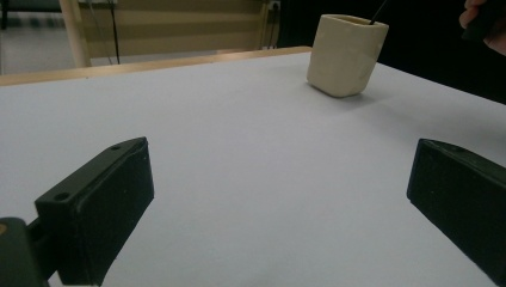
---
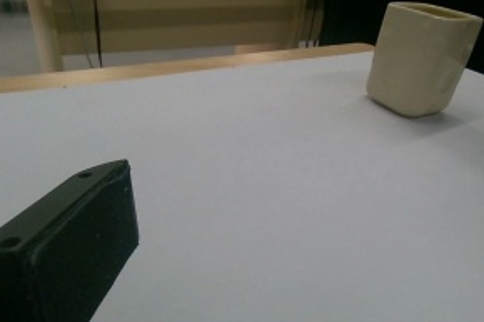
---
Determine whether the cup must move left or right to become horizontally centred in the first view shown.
Left
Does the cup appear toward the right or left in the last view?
Right
